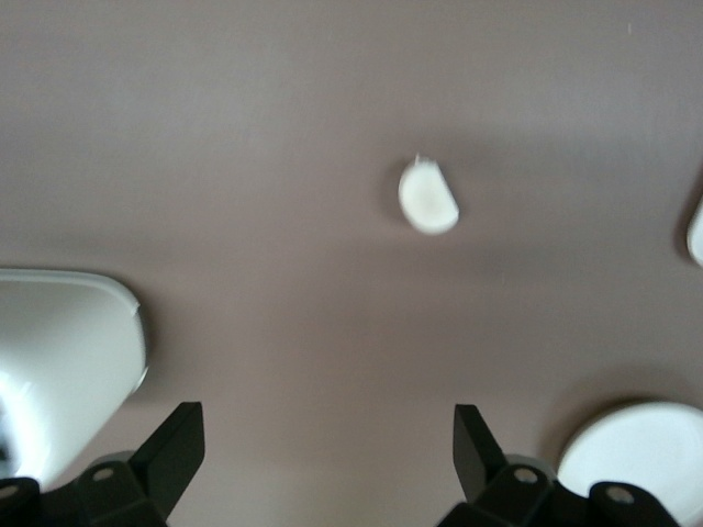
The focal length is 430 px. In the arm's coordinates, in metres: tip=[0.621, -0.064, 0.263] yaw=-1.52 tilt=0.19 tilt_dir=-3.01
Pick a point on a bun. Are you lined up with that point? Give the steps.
Bun: at (428, 199)
Spot straight below the gripper: (340, 256)
Gap right in the image ≈ 0.080 m
Gap up in the image ≈ 0.060 m
Image right, in the arm's axes = (cos(yaw), sin(yaw)) = (cos(-1.52), sin(-1.52)) = (0.051, -0.999)
Image up, in the arm's axes = (-sin(yaw), cos(yaw)) = (0.999, 0.051)
Move = gap right · image right + gap up · image up = 0.080 · (0.051, -0.999) + 0.060 · (0.999, 0.051) = (0.064, -0.077) m
Goal = tip + move = (0.621, -0.064) + (0.064, -0.077) = (0.685, -0.141) m
Distance to move = √(0.064² + (-0.077)²) = 0.100 m
Lined up (within 0.02 m)? 0.100 ≥ 0.02, so no
